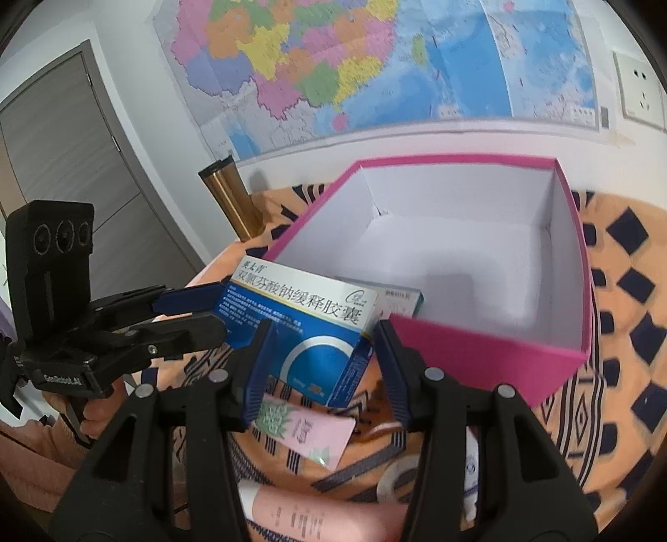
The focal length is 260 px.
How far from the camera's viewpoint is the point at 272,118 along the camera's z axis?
18.31 inches

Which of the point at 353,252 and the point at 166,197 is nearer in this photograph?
the point at 353,252

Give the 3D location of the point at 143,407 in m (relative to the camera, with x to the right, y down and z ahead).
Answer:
(-0.054, 0.043, 0.053)

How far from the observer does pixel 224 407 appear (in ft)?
0.211

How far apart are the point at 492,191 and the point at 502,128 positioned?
8.8cm

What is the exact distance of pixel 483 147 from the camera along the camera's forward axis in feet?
0.896

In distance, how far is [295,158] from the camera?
0.510 meters

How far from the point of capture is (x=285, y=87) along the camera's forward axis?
15.42 inches

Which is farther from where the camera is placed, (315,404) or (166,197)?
(166,197)

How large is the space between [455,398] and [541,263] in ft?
0.888

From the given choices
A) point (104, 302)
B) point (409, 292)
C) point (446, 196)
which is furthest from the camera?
point (446, 196)

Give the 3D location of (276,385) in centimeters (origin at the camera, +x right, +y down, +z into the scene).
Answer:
(-5.2, 13.8, 25.9)

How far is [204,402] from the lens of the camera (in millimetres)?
61

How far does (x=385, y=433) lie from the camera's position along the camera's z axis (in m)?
0.179

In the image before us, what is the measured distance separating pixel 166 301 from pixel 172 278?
1.408 meters

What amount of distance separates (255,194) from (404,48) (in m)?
0.504

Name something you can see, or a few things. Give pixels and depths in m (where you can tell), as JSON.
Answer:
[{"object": "open pink box", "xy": [479, 354], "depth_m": 0.127}, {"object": "gold cylinder", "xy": [229, 199], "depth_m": 0.514}, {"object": "pink tube", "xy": [324, 517]}, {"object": "tape roll", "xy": [392, 477], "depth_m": 0.141}]

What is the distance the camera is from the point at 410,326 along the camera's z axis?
148 millimetres
